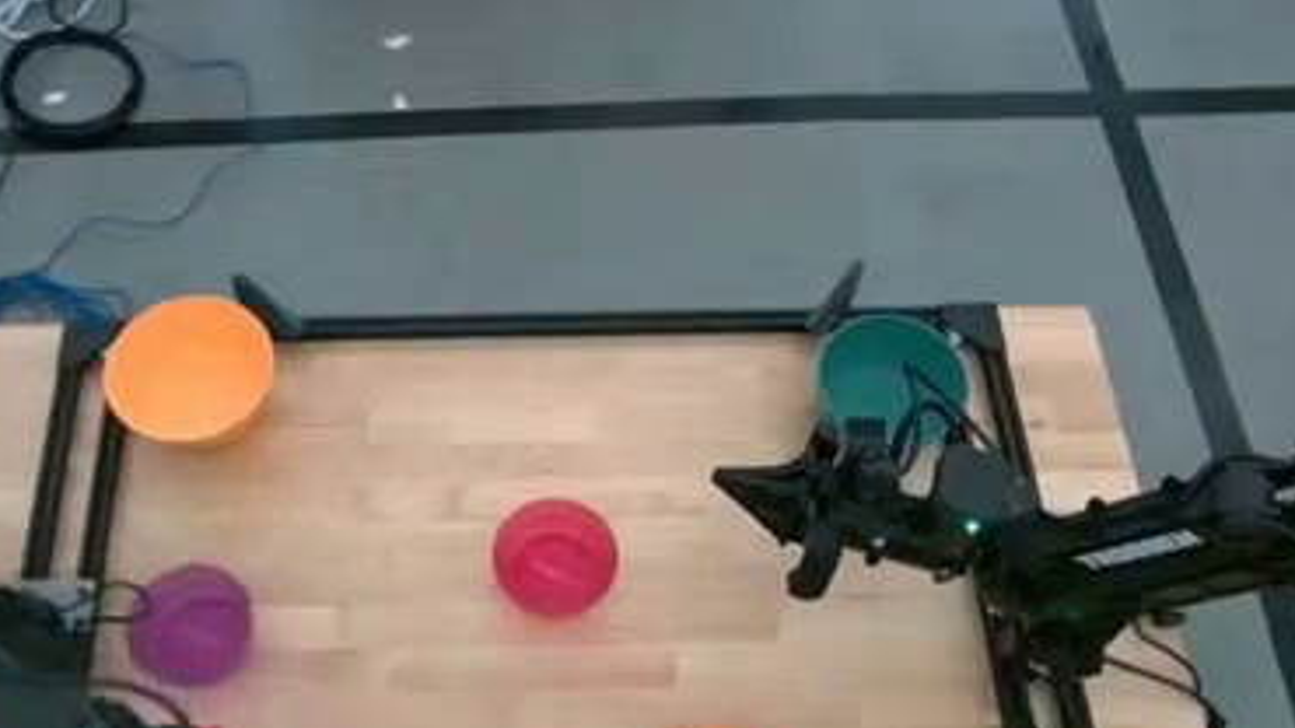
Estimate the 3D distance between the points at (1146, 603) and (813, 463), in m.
0.27
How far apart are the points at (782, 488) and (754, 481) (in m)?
0.02
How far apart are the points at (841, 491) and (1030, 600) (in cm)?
17.1
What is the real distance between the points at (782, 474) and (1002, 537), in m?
0.17
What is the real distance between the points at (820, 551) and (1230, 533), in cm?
26.4
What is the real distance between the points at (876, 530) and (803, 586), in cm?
8.6
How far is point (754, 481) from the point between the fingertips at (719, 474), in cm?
3.1
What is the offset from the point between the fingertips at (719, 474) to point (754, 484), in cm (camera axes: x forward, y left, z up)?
-1.7, -2.6, -0.9
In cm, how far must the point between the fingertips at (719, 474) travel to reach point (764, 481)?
3.9
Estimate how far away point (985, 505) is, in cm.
81.0
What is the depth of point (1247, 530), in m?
0.72
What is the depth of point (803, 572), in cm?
84.6
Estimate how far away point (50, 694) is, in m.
0.67
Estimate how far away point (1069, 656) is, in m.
0.93
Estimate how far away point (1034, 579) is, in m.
0.86
